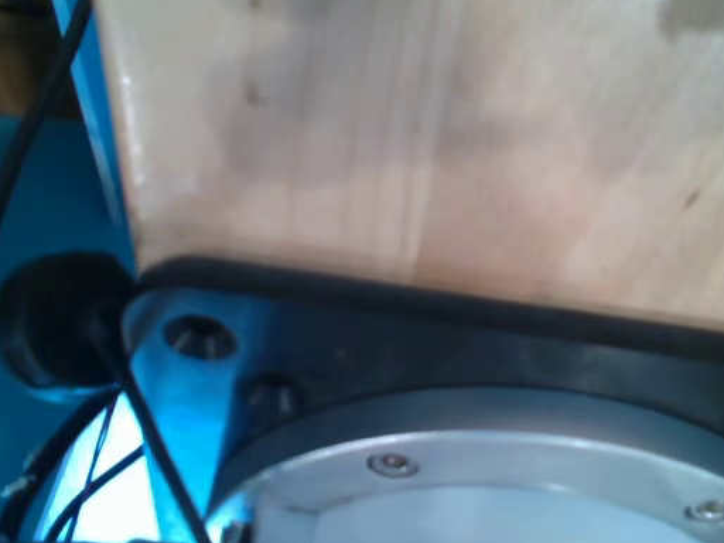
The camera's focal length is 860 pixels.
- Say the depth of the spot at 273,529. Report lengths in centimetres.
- The camera is 15.2 cm from the spot at 273,529.
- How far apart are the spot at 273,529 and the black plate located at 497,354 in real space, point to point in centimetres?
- It's about 5.4 cm.
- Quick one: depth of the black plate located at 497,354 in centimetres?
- Close to 12.8 cm.
